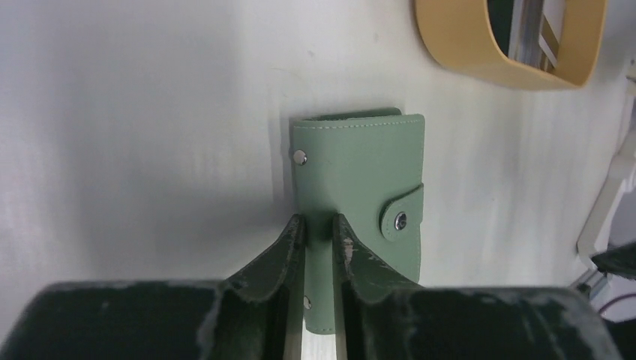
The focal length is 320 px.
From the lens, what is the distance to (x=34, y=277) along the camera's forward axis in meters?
0.097

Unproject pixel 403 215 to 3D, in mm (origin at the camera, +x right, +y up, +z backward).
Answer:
(43, -18, -172)

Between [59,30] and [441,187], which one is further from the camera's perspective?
[441,187]

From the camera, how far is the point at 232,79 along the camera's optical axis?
0.125 m

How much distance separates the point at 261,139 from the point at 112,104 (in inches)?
2.12

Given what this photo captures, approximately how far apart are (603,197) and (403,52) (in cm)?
50.4

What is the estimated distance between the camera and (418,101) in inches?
7.70

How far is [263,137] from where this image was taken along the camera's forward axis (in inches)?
5.39

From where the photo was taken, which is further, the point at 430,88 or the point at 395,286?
the point at 430,88

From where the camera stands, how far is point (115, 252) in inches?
4.31

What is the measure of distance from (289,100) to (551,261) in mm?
424

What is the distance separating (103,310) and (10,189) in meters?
0.091

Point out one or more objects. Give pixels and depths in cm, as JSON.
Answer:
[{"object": "holder", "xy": [360, 165], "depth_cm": 15.0}]

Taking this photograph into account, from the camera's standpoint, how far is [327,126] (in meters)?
0.137

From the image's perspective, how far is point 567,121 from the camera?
1.194 feet

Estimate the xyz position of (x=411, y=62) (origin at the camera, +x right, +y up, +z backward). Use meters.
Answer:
(0.051, 0.069, -0.187)

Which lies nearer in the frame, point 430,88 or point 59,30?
point 59,30

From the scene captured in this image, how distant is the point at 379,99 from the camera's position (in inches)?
6.91
